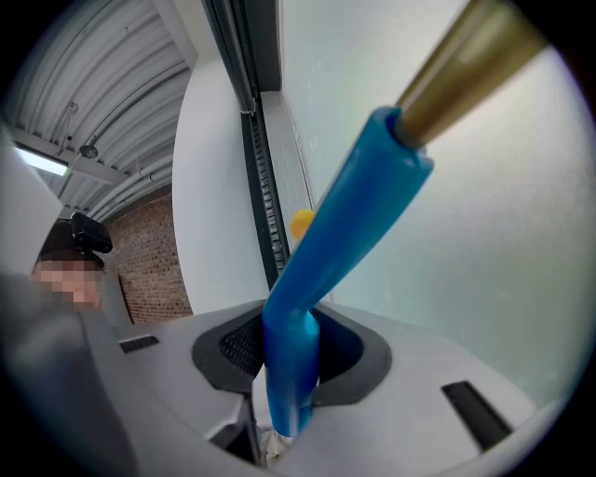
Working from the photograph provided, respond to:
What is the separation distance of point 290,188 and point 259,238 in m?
0.12

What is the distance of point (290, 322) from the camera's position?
0.242 ft

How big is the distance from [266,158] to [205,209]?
19.6cm

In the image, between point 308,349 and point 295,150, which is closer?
point 308,349

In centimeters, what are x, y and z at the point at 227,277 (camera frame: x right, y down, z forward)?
(-16.7, 9.9, 30.7)

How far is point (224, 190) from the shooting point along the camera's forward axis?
0.31 m

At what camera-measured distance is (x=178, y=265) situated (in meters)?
1.34

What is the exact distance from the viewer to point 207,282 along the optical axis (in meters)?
0.30

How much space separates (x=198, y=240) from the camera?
0.31 m

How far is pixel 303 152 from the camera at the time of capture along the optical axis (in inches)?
9.17

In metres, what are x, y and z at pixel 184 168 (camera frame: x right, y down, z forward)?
(-0.311, -0.184, 0.306)

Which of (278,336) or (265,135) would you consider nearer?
(278,336)

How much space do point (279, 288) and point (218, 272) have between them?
0.30 m

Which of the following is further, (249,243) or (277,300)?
(249,243)

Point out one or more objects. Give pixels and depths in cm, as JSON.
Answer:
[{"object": "blue handle", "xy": [295, 344], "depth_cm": 7.4}]

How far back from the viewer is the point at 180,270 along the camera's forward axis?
1339 mm

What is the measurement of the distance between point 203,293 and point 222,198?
0.787 ft

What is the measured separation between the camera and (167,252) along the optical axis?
1.33m
